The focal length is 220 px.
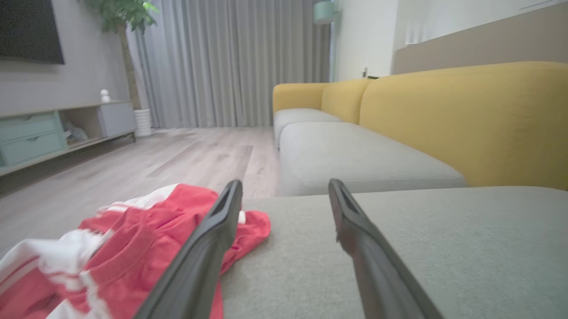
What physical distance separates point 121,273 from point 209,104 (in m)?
3.735

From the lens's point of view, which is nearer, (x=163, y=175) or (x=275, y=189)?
(x=275, y=189)

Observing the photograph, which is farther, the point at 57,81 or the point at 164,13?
the point at 164,13

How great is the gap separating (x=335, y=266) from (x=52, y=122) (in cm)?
229.3

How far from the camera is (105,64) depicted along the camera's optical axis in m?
2.544

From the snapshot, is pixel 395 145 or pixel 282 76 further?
pixel 282 76

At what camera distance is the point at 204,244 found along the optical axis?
0.068 m

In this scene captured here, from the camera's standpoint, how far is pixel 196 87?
3.447m

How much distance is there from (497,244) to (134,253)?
1.400 feet

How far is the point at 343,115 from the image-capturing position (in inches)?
76.44

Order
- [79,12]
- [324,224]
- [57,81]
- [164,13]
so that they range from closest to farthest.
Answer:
[324,224]
[57,81]
[79,12]
[164,13]

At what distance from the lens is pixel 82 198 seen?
1.247 m

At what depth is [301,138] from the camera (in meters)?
1.028

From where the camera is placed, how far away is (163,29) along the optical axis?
3158 millimetres

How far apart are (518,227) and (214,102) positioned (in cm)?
374.8

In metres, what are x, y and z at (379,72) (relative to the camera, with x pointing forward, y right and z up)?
(1.917, 0.844, 0.868)

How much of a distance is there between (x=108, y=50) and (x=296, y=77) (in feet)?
8.356

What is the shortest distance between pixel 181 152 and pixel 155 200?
6.556 feet

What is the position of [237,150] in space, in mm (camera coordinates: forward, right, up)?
(2209, -482, 193)

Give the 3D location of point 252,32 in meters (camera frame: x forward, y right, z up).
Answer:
(3.239, -0.482, 2.082)

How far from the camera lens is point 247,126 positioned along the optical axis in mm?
3669

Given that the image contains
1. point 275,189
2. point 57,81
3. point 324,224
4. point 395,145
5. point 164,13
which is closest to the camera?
point 324,224

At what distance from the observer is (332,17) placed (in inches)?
109.12
